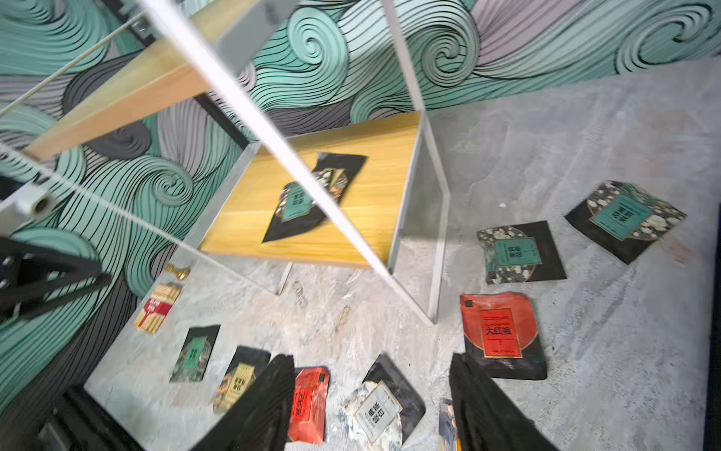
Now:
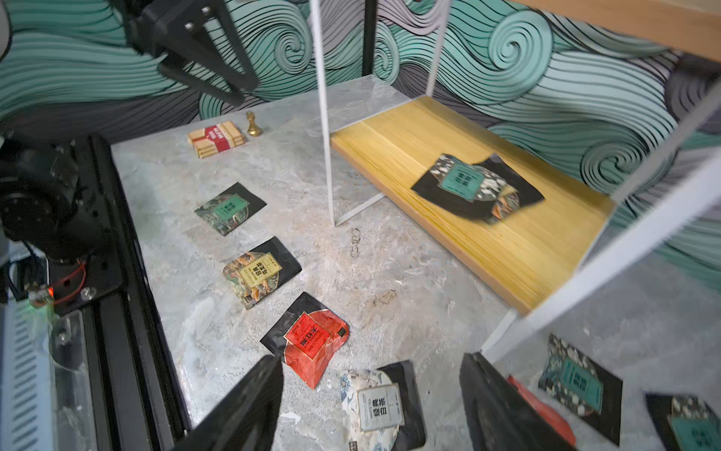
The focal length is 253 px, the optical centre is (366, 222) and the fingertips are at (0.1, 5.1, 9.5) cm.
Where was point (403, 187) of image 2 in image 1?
[260, 244]
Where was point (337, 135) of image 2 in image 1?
[205, 241]
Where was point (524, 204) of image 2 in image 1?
[353, 176]
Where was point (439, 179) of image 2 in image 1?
[281, 215]
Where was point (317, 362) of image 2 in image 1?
[314, 419]
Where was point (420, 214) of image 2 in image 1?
[279, 256]
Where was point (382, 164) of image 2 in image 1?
[241, 237]
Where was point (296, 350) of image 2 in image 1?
[295, 423]
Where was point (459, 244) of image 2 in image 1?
[315, 256]
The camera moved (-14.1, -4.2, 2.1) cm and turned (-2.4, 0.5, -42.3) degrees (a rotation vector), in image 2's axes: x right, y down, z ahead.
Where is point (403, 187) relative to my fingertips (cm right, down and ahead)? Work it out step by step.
Same point in image 1: (260, 244)
Lens distortion: small
Without the rotation = (260, 244) rotated by (2.4, -0.5, 42.3) degrees = (274, 156)
Disparity in x = 274 − 403 = -129 px
Pixels from centre = 274 − 366 = -92 px
Depth = (focal length × move right − pixels from centre × move ahead) / disparity = (253 × (-14.1) − (-92) × 2.1) / (-129) = (-3567.3 − (-193.2)) / (-129) = -3374.1 / (-129) = 26.2 cm
Right of the camera ≈ 3.8 cm
Down from the camera ≈ -3.4 cm
From the fingertips = (right, down, depth) − fingertips = (3.8, -3.4, 26.2) − (0.1, 5.1, 9.5) = (3.7, -8.5, 16.7) cm
Between the fingers? no
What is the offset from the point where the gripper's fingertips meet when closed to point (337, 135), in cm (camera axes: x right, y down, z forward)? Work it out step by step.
Same point in image 1: (205, 241)
Lens distortion: small
Without the rotation = (205, 241) rotated by (2.4, -0.5, 42.3) degrees = (234, 116)
Disparity in x = 234 − 337 = -103 px
Pixels from centre = 234 − 366 = -132 px
Depth = (focal length × move right − pixels from centre × move ahead) / disparity = (253 × (-14.1) − (-132) × 2.1) / (-103) = (-3567.3 − (-277.2)) / (-103) = -3290.1 / (-103) = 31.9 cm
Right of the camera ≈ -3.6 cm
Down from the camera ≈ -10.3 cm
From the fingertips = (right, down, depth) − fingertips = (-3.6, -10.3, 31.9) − (0.1, 5.1, 9.5) = (-3.7, -15.4, 22.4) cm
Between the fingers? no
